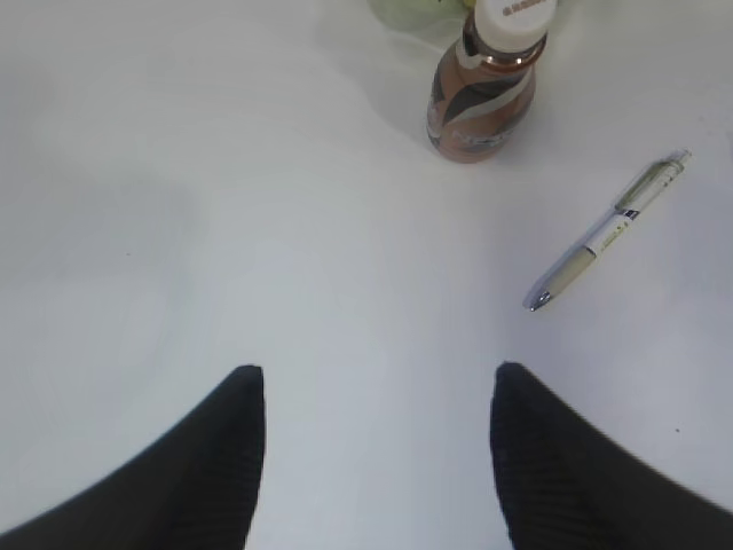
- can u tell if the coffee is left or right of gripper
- Right
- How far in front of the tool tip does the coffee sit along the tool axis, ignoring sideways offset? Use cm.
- About 17.9 centimetres
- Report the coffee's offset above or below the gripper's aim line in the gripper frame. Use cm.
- 5.5 centimetres up
